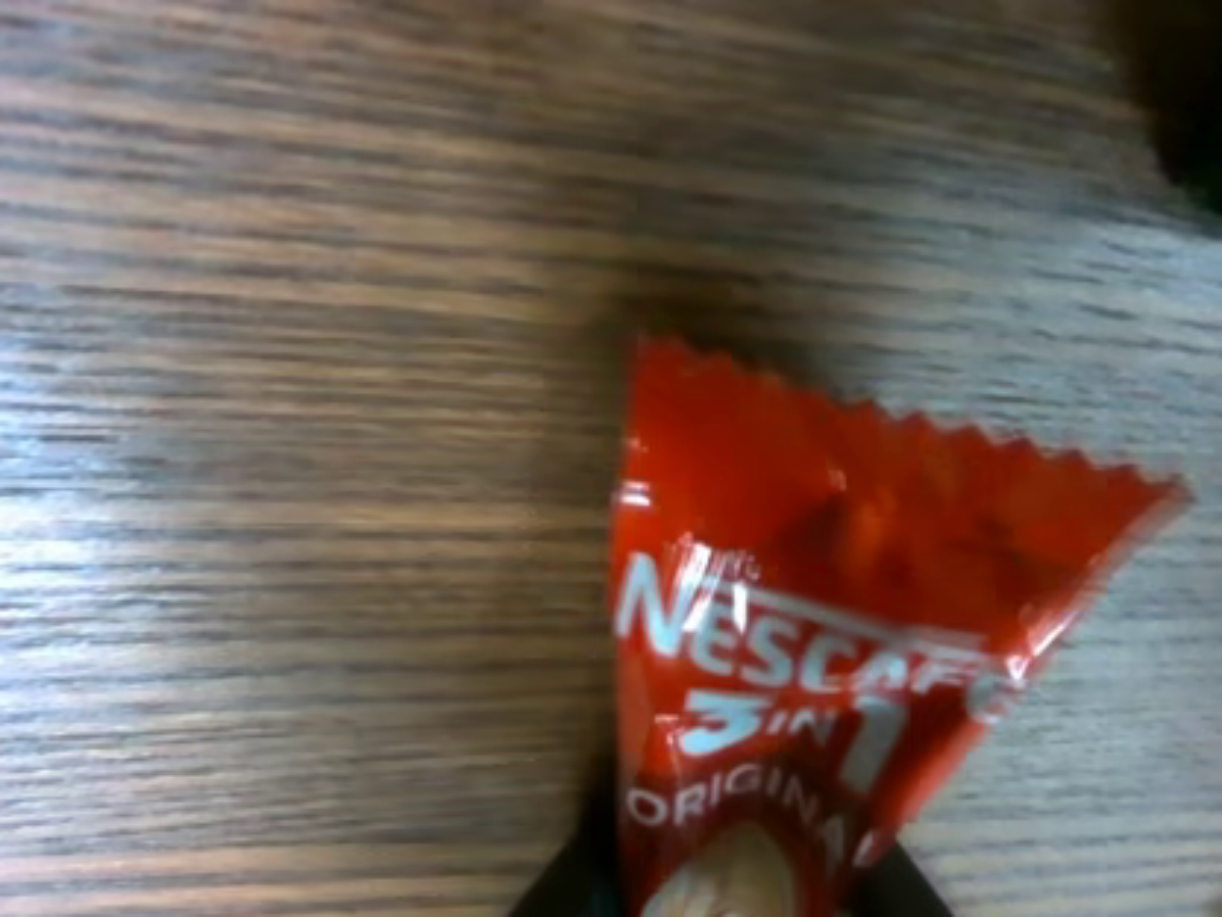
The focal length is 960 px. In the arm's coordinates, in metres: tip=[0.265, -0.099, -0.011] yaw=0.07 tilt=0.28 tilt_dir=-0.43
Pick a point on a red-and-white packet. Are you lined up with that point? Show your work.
Red-and-white packet: at (865, 554)
Going straight down, the gripper lands at: (723, 869)
Gap right in the image ≈ 0.007 m
Gap up in the image ≈ 0.046 m
Image right, in the arm's axes = (cos(yaw), sin(yaw)) = (cos(0.07), sin(0.07)) = (0.998, 0.070)
Image up, in the arm's axes = (-sin(yaw), cos(yaw)) = (-0.070, 0.998)
Move = gap right * image right + gap up * image up = 0.007 * (0.998, 0.070) + 0.046 * (-0.070, 0.998) = (0.004, 0.046) m
Goal = tip + move = (0.265, -0.099) + (0.004, 0.046) = (0.269, -0.053) m
Distance to move = sqrt(0.004^2 + 0.046^2) = 0.046 m
Lined up (within 0.02 m)? 0.046 >= 0.02, so no
